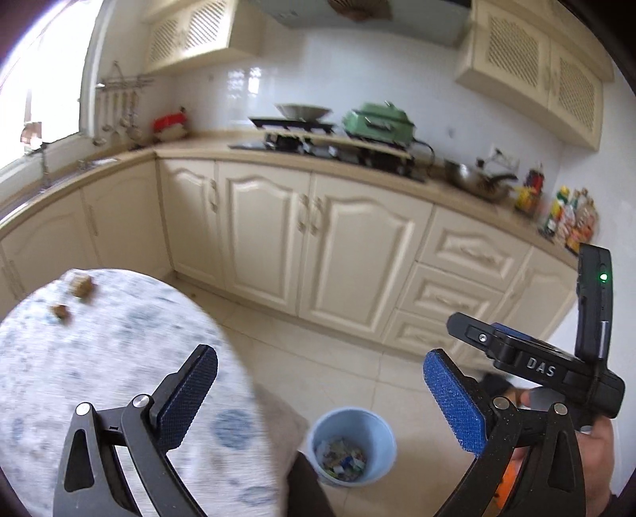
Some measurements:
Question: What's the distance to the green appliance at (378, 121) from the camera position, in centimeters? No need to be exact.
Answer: About 71 centimeters

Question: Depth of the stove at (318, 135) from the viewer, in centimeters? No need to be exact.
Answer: About 81 centimeters

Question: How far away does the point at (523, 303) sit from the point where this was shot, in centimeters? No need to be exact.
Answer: About 79 centimeters

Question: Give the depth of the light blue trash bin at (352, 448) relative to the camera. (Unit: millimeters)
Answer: About 741 millimeters

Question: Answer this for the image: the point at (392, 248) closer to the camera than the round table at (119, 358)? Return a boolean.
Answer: False

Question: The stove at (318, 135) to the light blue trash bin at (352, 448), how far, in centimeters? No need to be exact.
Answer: About 111 centimeters

